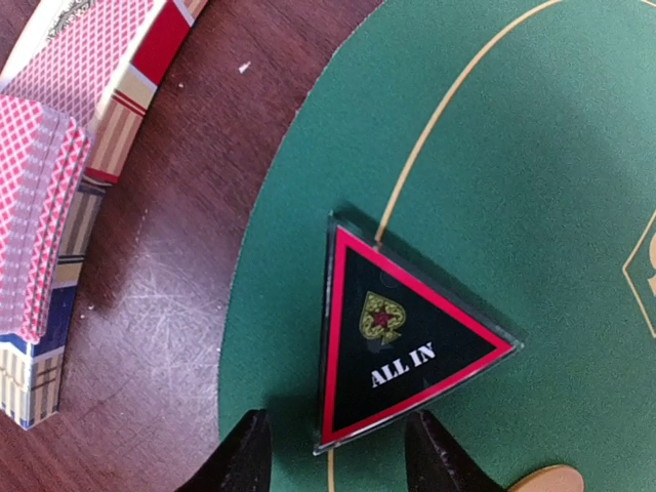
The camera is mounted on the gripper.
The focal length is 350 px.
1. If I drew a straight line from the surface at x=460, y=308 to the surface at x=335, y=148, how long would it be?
2.2 in
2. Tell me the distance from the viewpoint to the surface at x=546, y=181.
About 3.9 in.
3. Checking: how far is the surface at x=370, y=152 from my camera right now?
3.8 in from the camera.
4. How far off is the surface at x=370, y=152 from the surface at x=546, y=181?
Roughly 2.4 in in a straight line.
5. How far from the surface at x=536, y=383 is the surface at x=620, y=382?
approx 1.9 in
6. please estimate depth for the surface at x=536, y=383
About 3.9 in.
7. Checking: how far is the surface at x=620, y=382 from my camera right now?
It's 3.9 in away.
